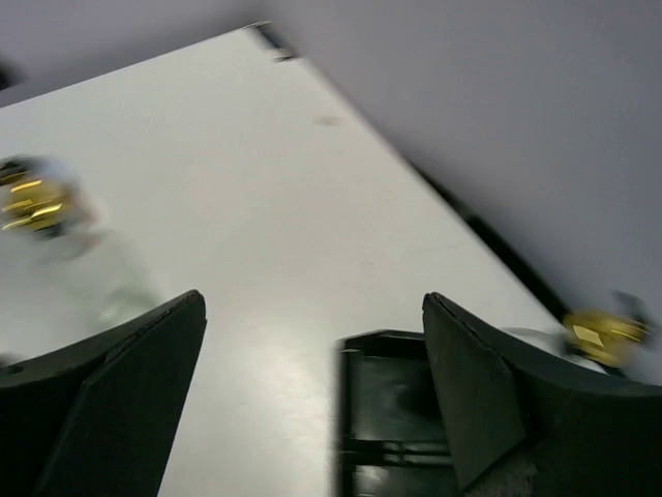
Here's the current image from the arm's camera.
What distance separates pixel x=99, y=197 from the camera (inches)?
21.4in, roughly.
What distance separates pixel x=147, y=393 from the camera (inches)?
4.0in, roughly.
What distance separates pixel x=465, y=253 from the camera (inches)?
23.1in, roughly.
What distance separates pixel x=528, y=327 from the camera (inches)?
21.6in, roughly.
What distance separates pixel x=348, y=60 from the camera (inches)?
27.7in, roughly.
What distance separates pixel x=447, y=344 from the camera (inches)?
4.7in, roughly.
